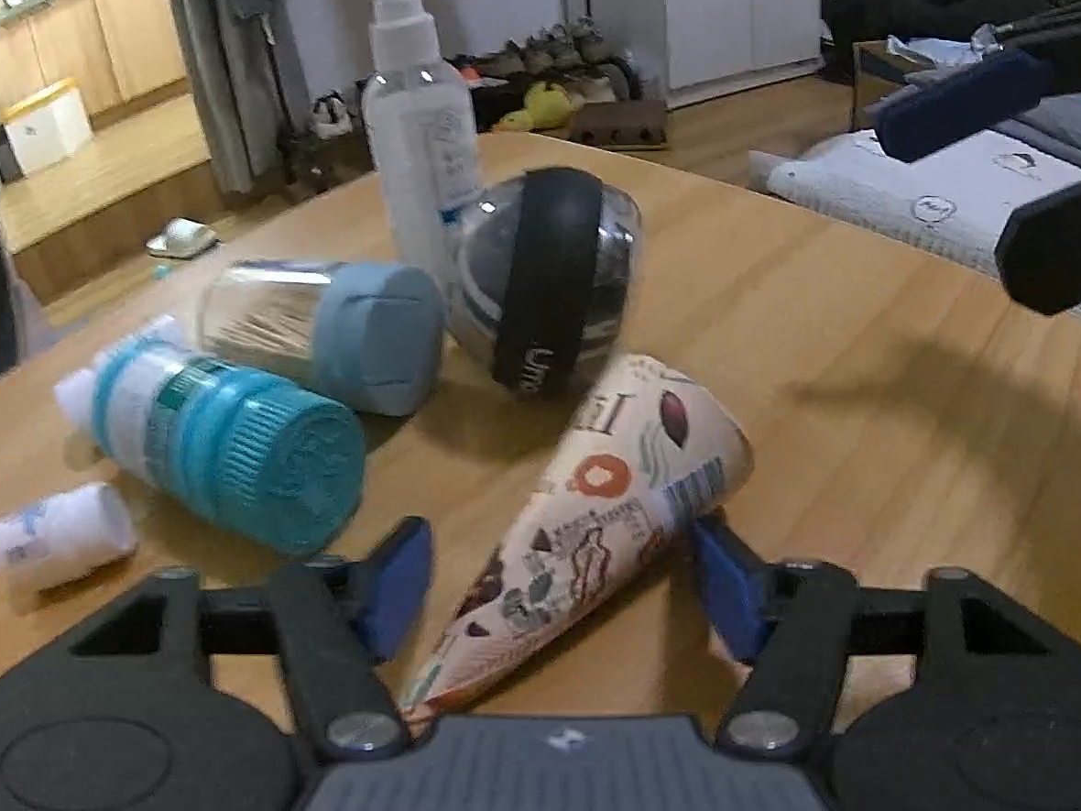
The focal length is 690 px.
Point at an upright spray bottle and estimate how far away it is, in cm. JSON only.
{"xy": [416, 122], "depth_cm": 21.6}
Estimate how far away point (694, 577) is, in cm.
16.3
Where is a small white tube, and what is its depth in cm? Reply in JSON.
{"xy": [60, 533], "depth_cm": 16.1}
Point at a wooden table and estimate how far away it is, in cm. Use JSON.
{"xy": [894, 489], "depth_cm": 17.6}
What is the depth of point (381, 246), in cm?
32.5
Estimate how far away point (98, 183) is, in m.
1.785
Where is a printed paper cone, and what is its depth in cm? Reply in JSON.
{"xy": [583, 533], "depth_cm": 14.6}
